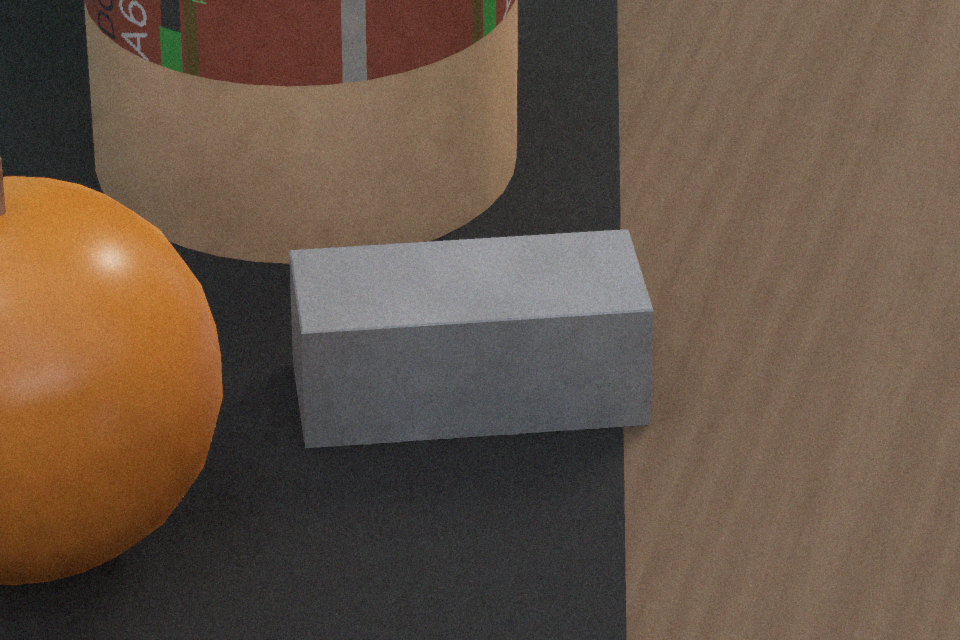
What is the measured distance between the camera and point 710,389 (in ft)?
2.149

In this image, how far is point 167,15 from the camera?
67.1 centimetres

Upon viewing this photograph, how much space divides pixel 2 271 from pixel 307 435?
87 mm

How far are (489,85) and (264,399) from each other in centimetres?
8.7

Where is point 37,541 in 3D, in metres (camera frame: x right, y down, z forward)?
(-0.073, 0.036, 0.574)

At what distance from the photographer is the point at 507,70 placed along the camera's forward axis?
70.4 centimetres

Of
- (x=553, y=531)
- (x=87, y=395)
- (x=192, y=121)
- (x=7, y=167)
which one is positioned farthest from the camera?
(x=7, y=167)

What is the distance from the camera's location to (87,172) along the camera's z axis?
0.724 m

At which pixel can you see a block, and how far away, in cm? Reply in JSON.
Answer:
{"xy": [470, 338], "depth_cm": 62.9}

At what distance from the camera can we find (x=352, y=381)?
24.82 inches

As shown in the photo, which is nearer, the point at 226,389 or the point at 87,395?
the point at 87,395

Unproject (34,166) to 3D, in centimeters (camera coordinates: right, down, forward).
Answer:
(-9.3, -3.2, 72.6)

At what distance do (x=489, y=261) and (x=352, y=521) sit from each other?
59 mm

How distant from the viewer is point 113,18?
2.243 ft

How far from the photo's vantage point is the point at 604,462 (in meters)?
0.634

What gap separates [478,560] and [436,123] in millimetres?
113

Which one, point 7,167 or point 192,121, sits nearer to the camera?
point 192,121

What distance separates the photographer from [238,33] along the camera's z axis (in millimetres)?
666
